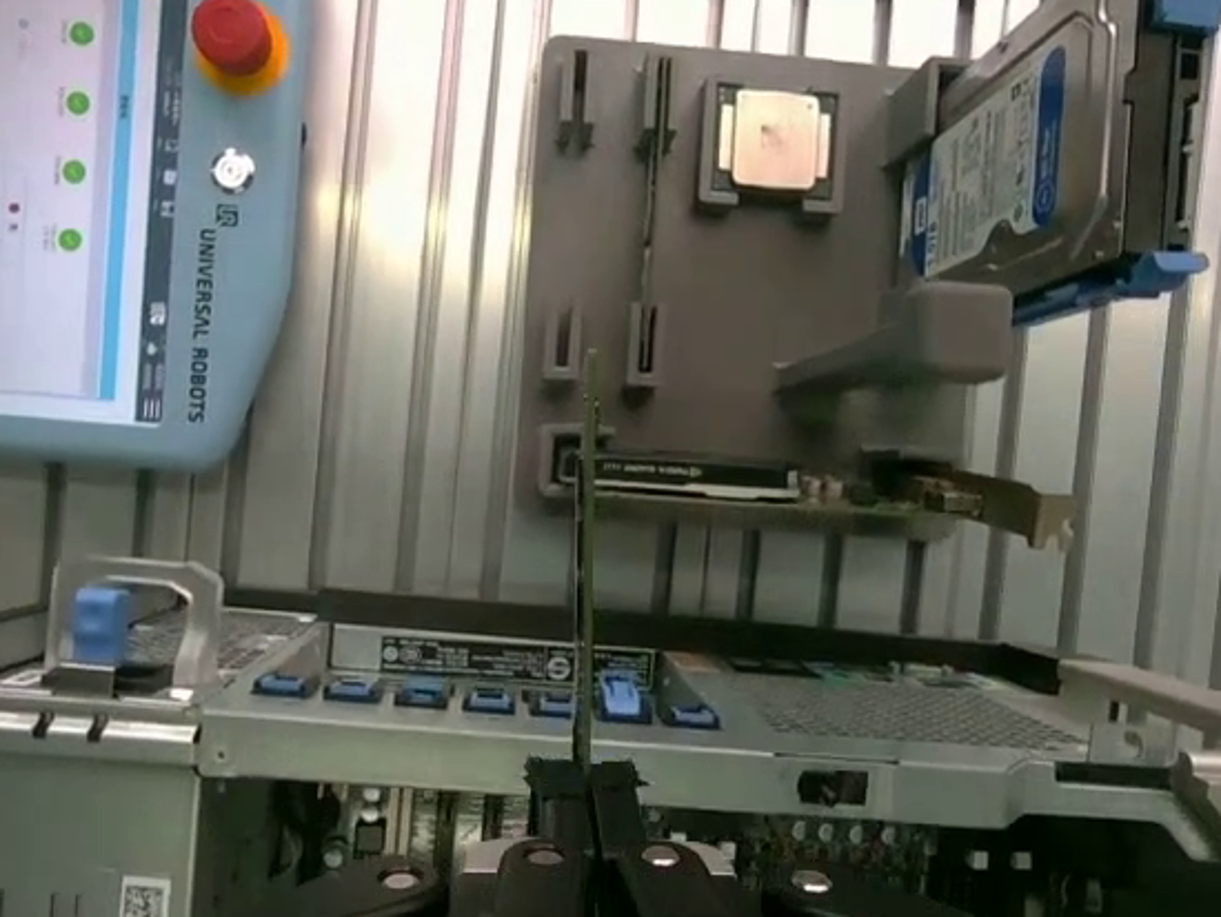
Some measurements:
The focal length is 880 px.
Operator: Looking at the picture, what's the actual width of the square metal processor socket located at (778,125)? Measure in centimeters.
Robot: Close to 3.9 cm.
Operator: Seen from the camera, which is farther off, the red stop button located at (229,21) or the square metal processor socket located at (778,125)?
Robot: It would be the square metal processor socket.
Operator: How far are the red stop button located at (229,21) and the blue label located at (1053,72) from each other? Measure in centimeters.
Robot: 29.9 cm or so.
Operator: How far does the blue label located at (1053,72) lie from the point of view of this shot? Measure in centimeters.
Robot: Approximately 29.0 cm.
